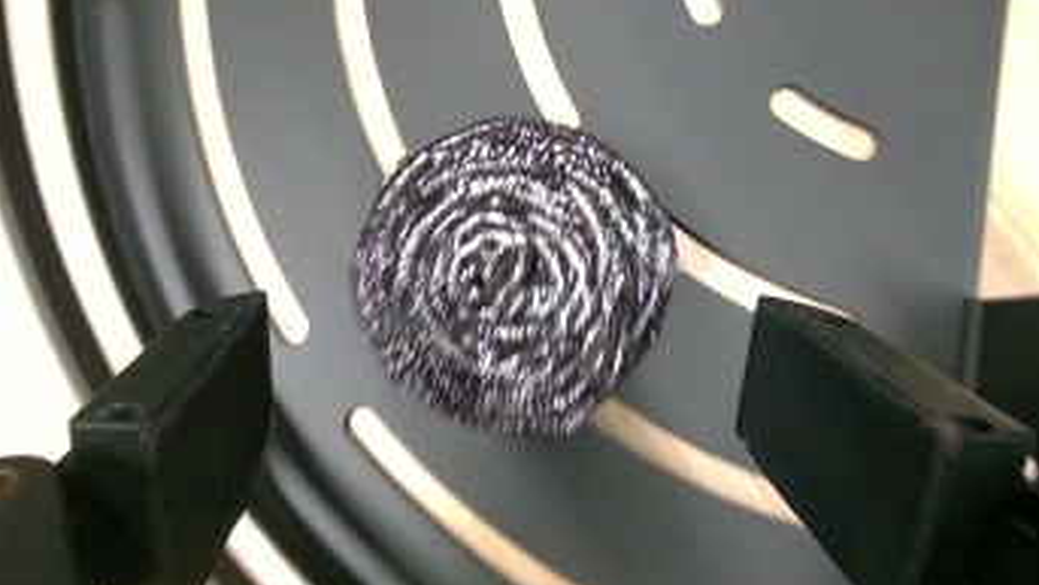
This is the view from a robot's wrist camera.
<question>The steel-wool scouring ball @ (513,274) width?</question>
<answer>Around 0.059 metres</answer>
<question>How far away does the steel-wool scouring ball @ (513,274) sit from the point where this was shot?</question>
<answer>Around 0.120 metres</answer>
